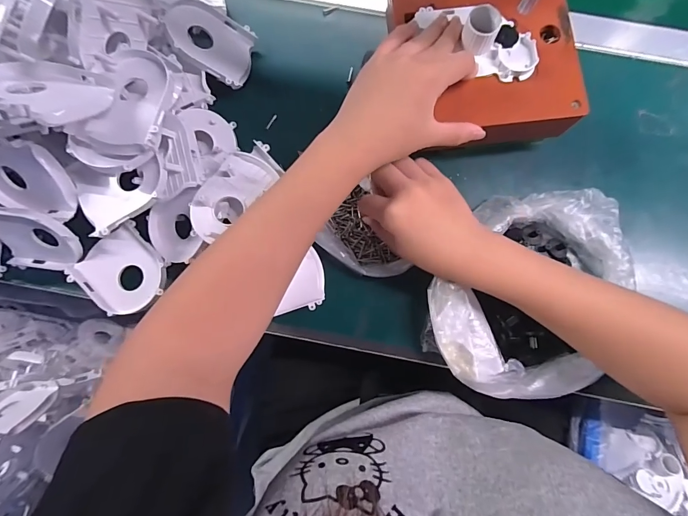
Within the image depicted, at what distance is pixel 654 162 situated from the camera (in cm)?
35.2

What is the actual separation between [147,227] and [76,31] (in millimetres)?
159

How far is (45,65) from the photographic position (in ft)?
0.907

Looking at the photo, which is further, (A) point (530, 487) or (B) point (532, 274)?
(B) point (532, 274)

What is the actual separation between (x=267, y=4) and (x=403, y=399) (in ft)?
1.412

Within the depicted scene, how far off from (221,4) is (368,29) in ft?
0.504

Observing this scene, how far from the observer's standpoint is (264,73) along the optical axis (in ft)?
1.240

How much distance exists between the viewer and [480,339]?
31.1 centimetres

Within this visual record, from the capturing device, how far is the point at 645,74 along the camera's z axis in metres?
0.358

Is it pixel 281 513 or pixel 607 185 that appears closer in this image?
pixel 281 513

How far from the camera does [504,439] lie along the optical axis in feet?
0.920

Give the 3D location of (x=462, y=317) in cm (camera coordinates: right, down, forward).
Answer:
(10.3, 5.1, 31.5)

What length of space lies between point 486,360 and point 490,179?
17.4 centimetres

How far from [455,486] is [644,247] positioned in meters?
0.286

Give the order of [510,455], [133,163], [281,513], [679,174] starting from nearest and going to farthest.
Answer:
[281,513] < [510,455] < [133,163] < [679,174]

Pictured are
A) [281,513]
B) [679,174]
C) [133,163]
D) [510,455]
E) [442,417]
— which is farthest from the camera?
[679,174]

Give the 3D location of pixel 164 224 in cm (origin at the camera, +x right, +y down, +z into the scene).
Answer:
(-16.8, -3.3, 35.3)

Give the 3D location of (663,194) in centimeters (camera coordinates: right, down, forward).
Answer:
(32.0, -6.4, 35.0)

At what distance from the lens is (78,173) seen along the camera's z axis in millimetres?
323

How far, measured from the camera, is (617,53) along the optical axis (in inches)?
14.33

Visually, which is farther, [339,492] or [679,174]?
[679,174]

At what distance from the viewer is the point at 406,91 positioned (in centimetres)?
24.7

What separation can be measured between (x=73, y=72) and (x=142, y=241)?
0.142 meters
